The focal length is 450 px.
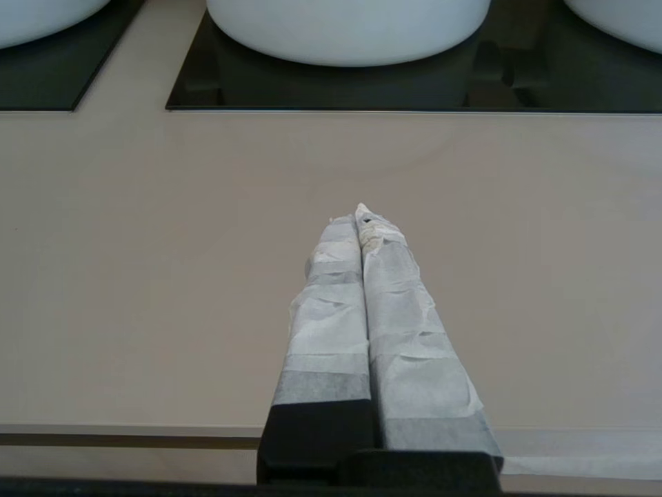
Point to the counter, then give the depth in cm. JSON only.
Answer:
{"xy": [85, 276], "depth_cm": 28.1}

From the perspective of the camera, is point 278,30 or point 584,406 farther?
point 278,30

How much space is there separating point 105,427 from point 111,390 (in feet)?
0.064

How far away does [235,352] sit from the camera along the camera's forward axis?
0.812ft

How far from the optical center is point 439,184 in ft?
1.074

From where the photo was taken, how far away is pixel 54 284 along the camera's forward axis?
0.910 ft

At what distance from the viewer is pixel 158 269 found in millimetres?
283

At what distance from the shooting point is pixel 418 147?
354mm

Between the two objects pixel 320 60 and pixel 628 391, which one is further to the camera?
pixel 320 60

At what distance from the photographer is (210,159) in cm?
34.8

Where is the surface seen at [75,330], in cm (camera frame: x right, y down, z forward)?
(-15.1, 4.8, 25.7)

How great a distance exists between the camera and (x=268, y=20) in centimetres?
39.4

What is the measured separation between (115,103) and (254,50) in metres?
0.143

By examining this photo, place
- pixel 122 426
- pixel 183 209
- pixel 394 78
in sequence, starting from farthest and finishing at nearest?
pixel 394 78 → pixel 183 209 → pixel 122 426

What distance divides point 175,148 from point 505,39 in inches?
13.60

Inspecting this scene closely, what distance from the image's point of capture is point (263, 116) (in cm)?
38.0

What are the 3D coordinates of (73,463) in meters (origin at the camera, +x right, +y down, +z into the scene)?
(-0.127, 0.106, 0.214)

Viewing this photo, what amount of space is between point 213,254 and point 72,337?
0.095 metres
